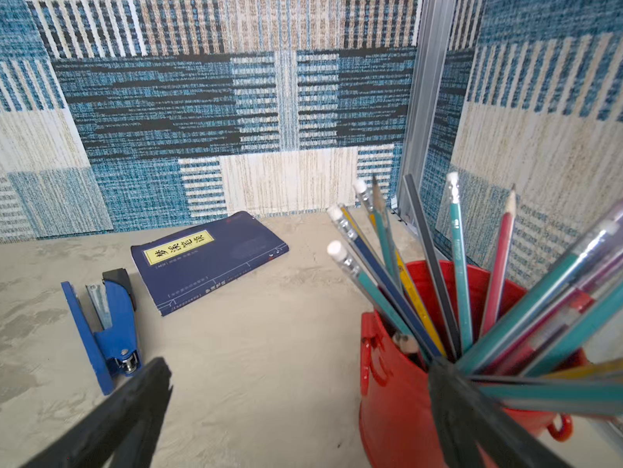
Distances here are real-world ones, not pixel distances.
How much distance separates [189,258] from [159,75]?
10.47 inches

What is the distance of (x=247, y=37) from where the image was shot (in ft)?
1.269

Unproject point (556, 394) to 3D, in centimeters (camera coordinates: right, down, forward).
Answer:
(8.2, 5.1, 9.3)

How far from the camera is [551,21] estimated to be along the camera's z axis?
266mm

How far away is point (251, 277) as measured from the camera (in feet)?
1.138

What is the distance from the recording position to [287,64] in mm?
412

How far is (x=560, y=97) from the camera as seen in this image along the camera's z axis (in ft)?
0.874

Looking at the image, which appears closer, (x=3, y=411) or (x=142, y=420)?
(x=142, y=420)

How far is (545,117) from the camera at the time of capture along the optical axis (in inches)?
11.08

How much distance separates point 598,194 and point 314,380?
29.8 cm

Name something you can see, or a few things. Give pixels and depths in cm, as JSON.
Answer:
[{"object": "blue stapler", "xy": [107, 324], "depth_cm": 25.0}, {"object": "dark blue book", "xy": [208, 264], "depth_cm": 35.3}]

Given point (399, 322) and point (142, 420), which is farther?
point (399, 322)

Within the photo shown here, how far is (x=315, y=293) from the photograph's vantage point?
32.5 centimetres

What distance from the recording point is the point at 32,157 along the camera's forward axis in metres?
0.401

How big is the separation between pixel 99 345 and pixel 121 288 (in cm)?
7.6

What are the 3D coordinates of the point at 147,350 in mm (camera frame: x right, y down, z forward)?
(-163, 108, 254)

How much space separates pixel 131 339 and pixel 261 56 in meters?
0.395

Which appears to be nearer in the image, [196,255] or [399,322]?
[399,322]
